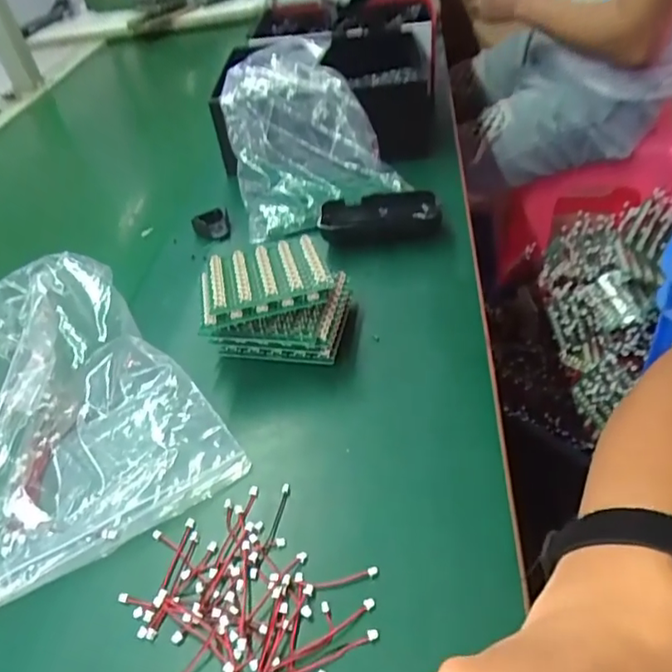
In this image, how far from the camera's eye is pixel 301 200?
22.42 inches

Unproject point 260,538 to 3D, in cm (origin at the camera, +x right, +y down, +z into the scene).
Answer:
(-4.3, 11.6, 32.3)

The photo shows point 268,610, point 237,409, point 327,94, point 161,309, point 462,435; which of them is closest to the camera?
point 268,610

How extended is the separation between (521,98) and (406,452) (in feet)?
3.181

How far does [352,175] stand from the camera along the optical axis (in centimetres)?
58.6

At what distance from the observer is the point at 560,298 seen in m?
0.867

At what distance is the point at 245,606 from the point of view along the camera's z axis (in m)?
0.295

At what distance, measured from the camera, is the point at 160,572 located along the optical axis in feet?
1.084

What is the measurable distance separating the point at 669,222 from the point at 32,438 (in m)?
0.804

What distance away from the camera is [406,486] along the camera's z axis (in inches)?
13.49

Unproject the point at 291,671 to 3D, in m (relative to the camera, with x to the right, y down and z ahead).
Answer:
(-0.021, 0.161, 0.271)

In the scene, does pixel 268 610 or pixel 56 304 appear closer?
pixel 268 610

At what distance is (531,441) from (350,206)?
0.446 meters

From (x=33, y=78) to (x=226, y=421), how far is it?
98.5cm

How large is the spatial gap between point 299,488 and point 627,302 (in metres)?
0.656

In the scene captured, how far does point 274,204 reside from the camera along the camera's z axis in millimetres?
581

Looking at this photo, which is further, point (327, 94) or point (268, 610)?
point (327, 94)

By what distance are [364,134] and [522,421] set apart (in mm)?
471

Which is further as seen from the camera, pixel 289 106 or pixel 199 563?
pixel 289 106

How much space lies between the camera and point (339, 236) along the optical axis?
0.526 m

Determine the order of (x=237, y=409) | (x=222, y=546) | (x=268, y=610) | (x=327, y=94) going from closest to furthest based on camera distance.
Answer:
1. (x=268, y=610)
2. (x=222, y=546)
3. (x=237, y=409)
4. (x=327, y=94)

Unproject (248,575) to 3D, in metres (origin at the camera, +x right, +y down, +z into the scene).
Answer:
(-0.048, 0.131, 0.309)

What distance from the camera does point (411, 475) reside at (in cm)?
34.7
